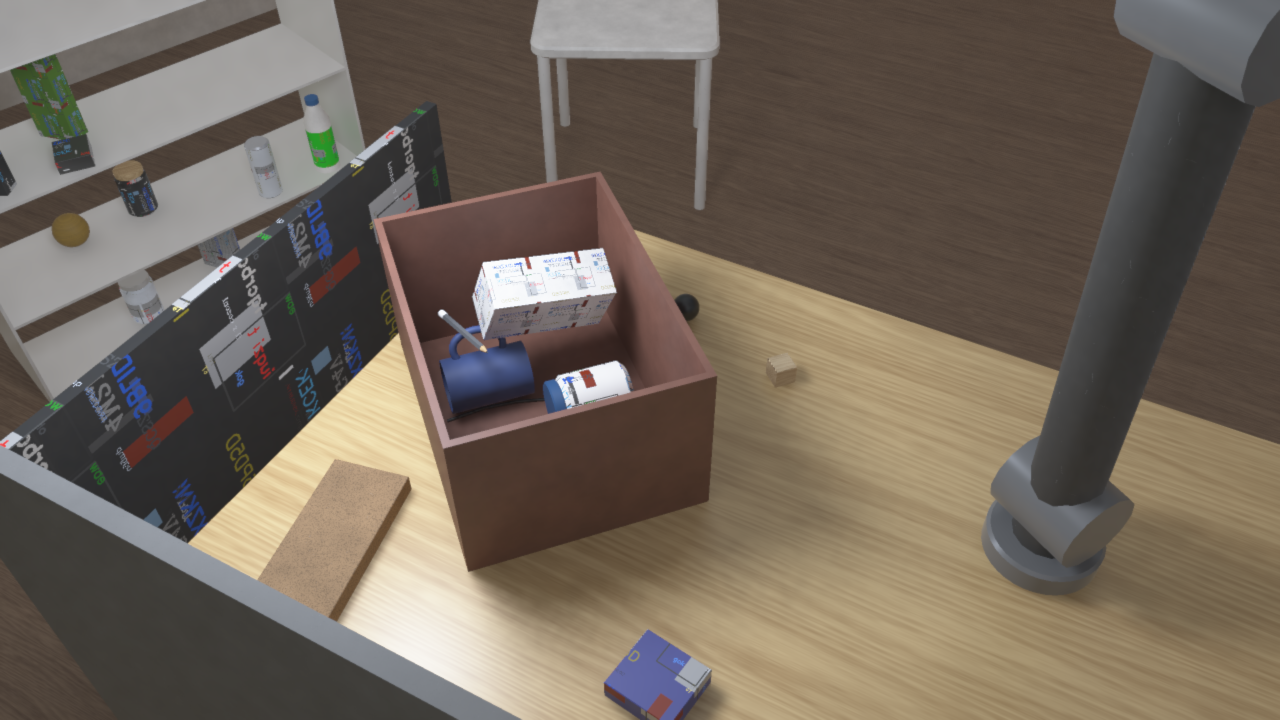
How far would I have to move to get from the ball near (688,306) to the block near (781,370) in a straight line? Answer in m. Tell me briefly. Looks like 0.17m.
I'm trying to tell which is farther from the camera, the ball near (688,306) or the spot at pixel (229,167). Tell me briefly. The spot at pixel (229,167) is more distant.
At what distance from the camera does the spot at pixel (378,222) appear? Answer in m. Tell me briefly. Maybe 1.36m.
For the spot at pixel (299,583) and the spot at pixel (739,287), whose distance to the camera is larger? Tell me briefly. The spot at pixel (739,287) lies farther out.
